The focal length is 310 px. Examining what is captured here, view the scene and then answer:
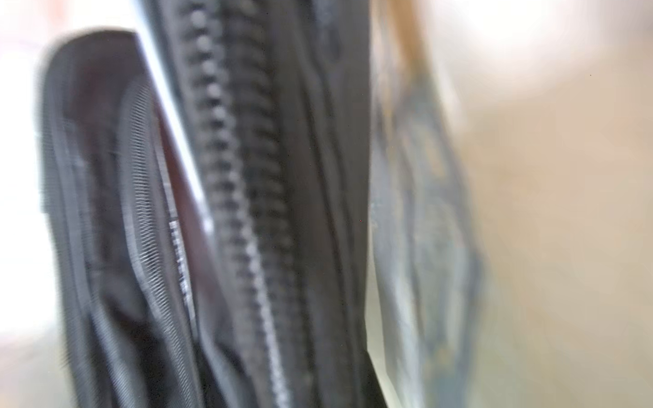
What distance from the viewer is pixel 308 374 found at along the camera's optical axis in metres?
0.053

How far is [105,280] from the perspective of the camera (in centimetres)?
12.3

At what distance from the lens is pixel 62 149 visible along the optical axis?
11.5cm

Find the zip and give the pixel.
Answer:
(242,212)

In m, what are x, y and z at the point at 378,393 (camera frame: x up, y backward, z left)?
(-0.040, -0.070, -0.012)

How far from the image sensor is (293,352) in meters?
0.051

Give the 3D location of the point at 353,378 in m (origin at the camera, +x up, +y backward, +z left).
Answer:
(-0.030, -0.057, -0.005)

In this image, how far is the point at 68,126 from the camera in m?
0.115

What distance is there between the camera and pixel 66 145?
0.377 feet

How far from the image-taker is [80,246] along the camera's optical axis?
0.120 metres

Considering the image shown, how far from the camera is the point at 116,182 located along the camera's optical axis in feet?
0.399
